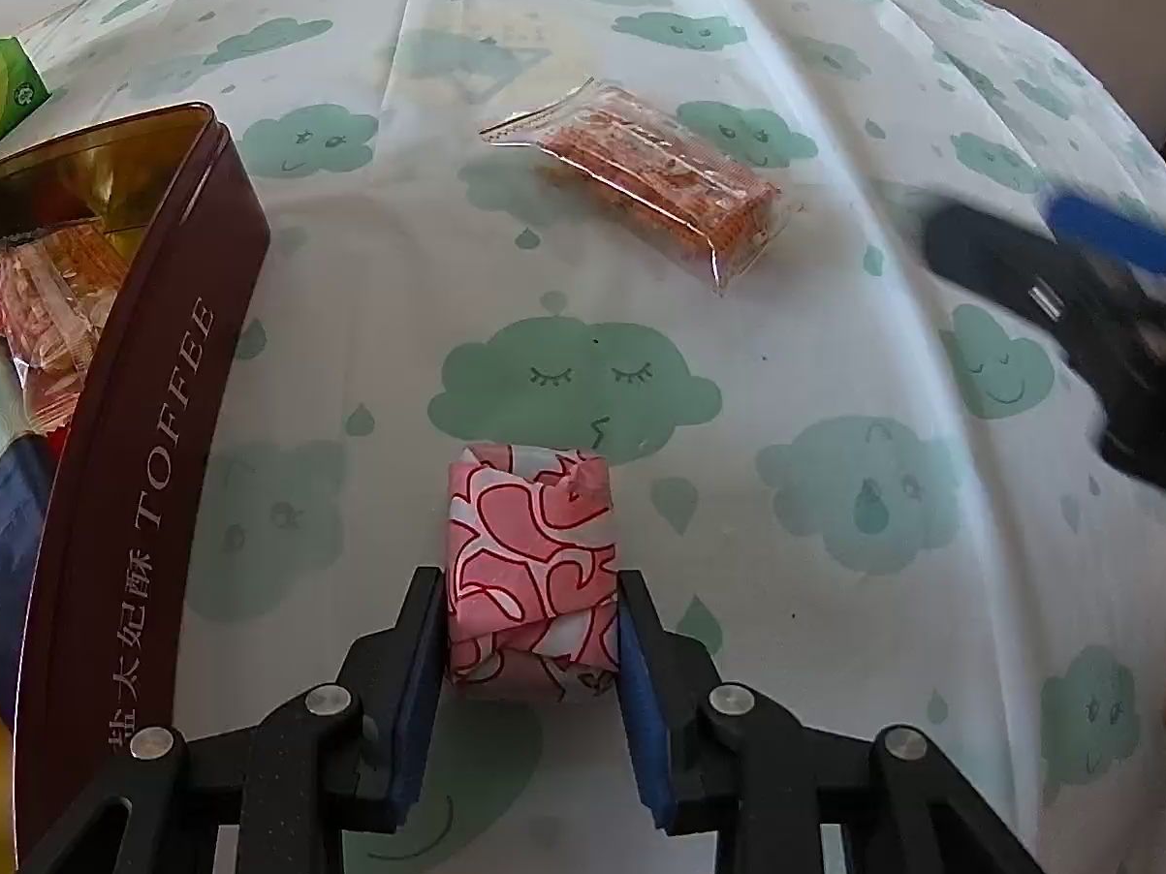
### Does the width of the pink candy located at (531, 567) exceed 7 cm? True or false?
false

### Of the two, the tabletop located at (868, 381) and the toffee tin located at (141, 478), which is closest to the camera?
the toffee tin

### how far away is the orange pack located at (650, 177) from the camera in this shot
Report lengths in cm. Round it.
16 cm

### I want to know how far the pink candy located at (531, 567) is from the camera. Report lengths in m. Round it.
0.11 m

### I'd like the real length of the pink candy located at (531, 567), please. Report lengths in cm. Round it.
5 cm

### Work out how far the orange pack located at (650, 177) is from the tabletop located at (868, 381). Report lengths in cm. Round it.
9 cm

